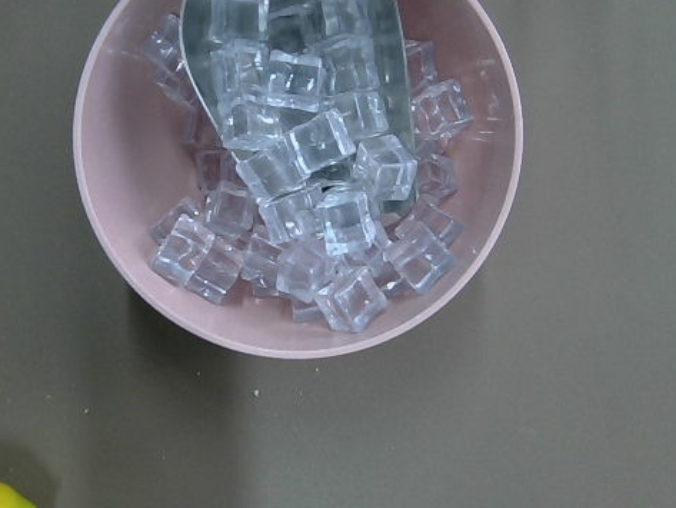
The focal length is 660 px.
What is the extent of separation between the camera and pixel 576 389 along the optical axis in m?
0.39

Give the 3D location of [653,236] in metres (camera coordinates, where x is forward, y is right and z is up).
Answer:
(0.393, 0.183, 0.010)

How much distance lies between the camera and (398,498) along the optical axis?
384 mm

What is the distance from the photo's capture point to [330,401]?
384mm

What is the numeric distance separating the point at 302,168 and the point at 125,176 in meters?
0.09

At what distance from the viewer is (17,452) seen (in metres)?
0.38

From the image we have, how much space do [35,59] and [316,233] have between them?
8.53 inches

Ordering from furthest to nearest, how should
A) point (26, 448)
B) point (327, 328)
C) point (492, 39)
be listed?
point (26, 448), point (327, 328), point (492, 39)

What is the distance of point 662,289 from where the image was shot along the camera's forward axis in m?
0.39

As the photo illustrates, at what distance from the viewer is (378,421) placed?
1.261ft

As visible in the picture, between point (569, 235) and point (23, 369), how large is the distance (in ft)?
1.07

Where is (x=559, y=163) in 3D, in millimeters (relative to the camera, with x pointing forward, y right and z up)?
(392, 129, 53)

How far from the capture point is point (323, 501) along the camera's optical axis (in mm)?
382

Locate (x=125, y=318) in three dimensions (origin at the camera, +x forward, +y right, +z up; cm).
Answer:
(38.1, -12.4, -3.7)

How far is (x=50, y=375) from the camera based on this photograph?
1.240 ft

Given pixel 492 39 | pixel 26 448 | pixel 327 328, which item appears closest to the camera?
pixel 492 39

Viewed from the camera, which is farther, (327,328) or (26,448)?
(26,448)

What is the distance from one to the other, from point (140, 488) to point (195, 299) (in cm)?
13.5

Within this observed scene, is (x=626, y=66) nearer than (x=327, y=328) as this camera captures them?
No

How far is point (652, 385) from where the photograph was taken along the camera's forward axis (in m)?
0.39

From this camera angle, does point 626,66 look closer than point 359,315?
No

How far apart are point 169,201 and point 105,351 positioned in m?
0.10

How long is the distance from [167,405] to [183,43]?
20.5 cm
